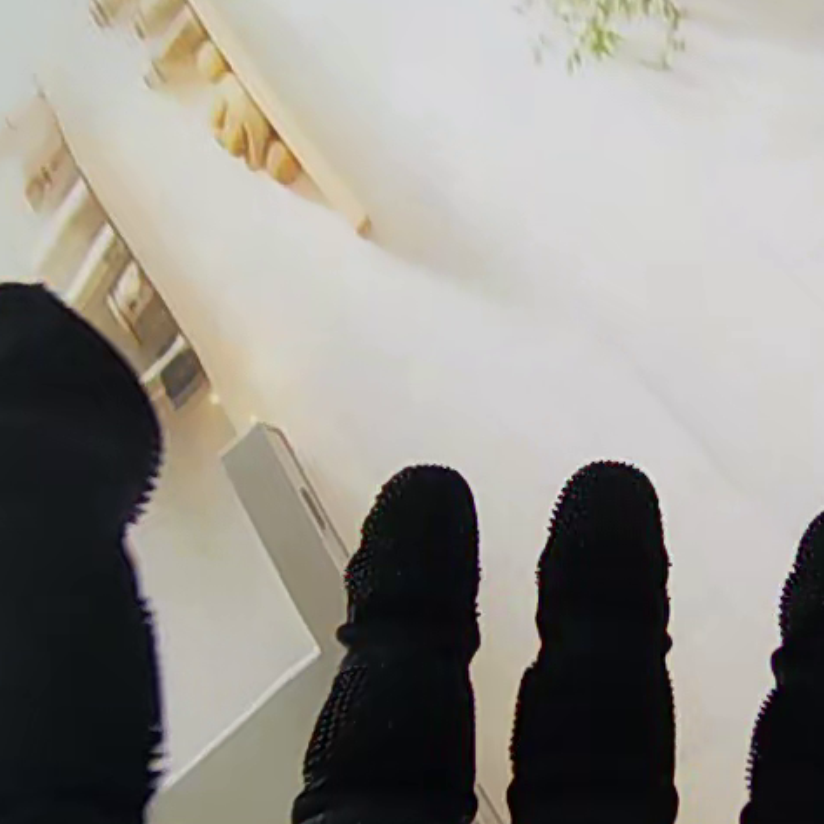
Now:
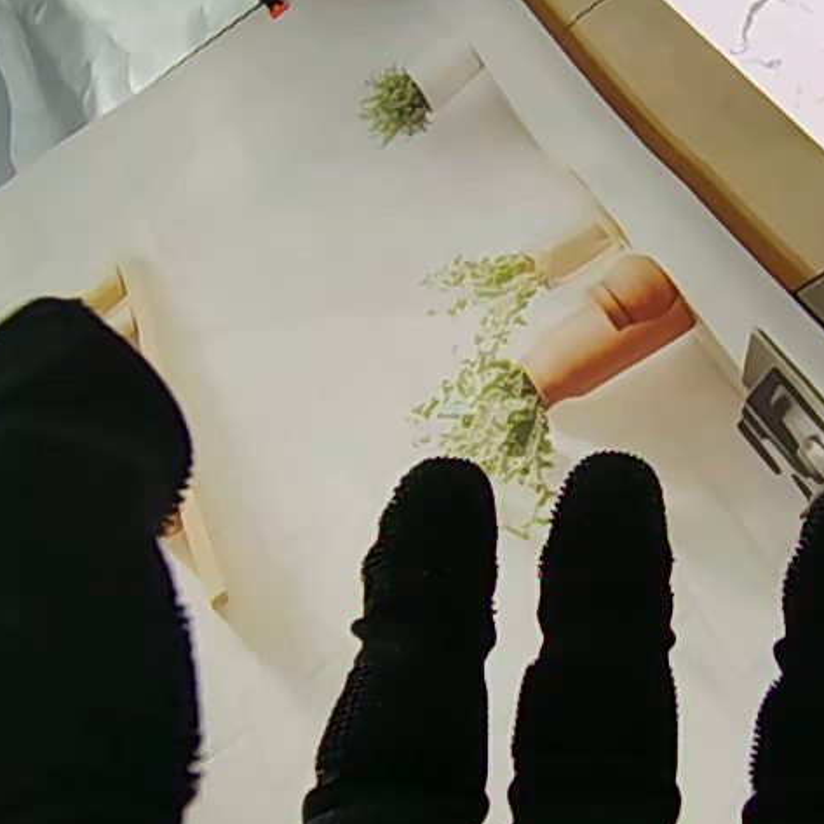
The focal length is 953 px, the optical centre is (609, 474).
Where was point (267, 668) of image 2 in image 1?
[427, 272]
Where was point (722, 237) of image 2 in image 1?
out of view
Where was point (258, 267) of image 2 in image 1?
out of view
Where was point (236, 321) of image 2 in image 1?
out of view
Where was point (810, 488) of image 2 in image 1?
out of view
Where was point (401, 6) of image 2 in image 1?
out of view
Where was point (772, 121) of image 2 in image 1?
out of view
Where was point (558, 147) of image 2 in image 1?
out of view
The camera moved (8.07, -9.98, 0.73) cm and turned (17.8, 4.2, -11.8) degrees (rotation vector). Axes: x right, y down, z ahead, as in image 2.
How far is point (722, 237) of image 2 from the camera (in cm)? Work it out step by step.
In image 1: out of view, so can't triangulate
Estimated depth ≈ 73.3 cm
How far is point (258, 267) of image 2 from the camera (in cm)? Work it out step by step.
In image 1: out of view, so can't triangulate
Estimated depth ≈ 92.1 cm
